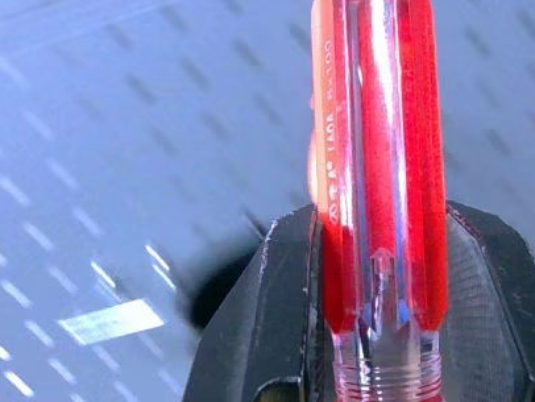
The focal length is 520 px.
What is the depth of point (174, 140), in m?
0.241
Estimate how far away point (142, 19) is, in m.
0.222
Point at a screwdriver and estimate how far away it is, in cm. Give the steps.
Pixel: (380, 198)
Opposite edges: (323, 231), (446, 223)
Size in the image = sqrt((446 - 323)**2 + (231 - 223)**2) = 123 px
Actual size ~ 2.2 cm
Depth = focal length * actual size / size in the image = 520 * 2.2 / 123 = 9.3 cm
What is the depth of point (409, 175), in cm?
8.9
